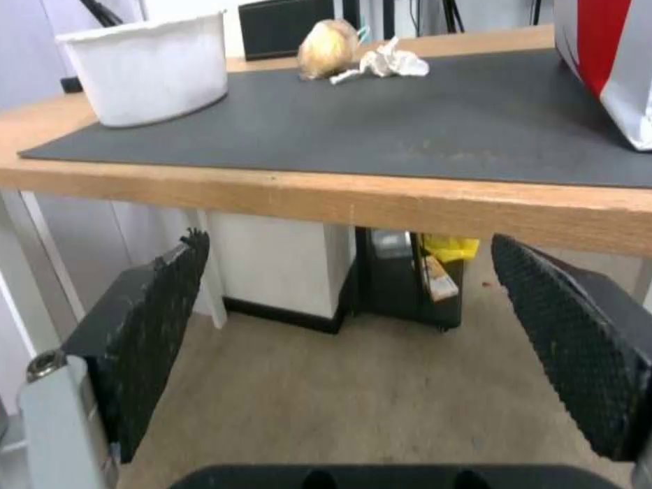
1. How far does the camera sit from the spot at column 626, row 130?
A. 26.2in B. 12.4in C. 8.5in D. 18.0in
C
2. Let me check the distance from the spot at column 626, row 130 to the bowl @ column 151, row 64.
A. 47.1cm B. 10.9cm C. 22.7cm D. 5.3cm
A
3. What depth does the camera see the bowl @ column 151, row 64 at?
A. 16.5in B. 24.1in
A
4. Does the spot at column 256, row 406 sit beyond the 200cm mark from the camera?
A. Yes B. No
B
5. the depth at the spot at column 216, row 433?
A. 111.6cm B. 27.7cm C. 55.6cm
A
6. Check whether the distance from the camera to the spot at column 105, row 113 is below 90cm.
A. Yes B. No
A
